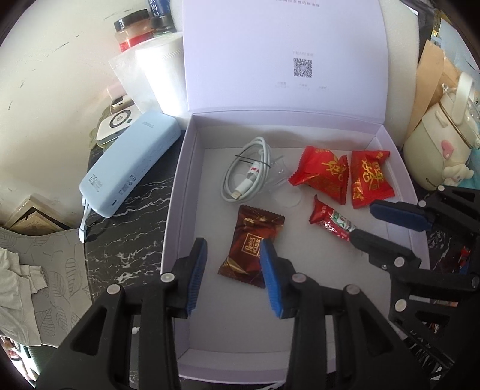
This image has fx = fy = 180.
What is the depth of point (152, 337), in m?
0.043
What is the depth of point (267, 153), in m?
0.162
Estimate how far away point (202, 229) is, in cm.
17.2
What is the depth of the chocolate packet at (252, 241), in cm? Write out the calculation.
Physical size: about 6.4 cm
Edge pixels: (241, 281), (262, 209)
Apparent size = sqrt((262 - 241)^2 + (281 - 209)^2) = 75 px
Depth = focal length * physical size / apparent size = 180 * 6.4 / 75 = 15.4 cm
